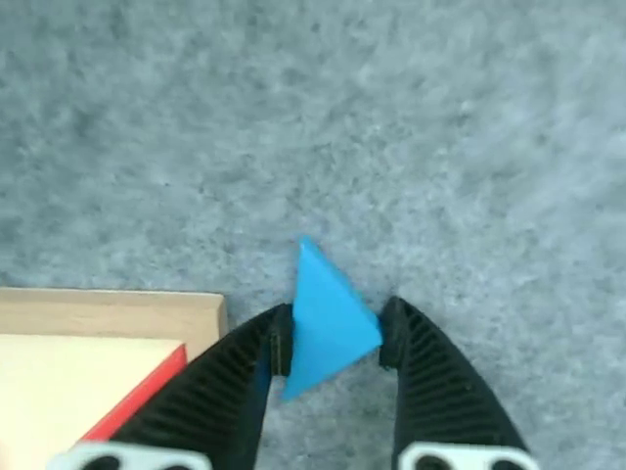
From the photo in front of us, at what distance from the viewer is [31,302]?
111mm

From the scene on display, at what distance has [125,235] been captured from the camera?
109mm

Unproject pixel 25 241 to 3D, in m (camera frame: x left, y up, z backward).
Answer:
(0.074, -0.001, -0.110)

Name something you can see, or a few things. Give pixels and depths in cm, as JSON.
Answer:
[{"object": "blue triangle", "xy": [329, 317], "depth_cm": 10.9}]

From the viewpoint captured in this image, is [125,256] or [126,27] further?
[125,256]

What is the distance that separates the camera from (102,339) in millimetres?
117

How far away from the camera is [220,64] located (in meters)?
0.092

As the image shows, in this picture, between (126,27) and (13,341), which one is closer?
(126,27)

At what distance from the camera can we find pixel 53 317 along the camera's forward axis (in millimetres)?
108

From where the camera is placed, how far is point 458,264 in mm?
109

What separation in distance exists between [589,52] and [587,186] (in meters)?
0.029

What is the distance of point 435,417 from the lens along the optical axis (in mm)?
84

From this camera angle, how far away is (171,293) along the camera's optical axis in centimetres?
11.4

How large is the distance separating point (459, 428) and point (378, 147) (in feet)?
0.193

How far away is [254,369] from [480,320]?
60mm

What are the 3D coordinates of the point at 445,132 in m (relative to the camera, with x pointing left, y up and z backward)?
(-0.026, 0.022, -0.096)

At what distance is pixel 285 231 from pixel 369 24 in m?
0.049

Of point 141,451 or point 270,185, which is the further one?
point 270,185
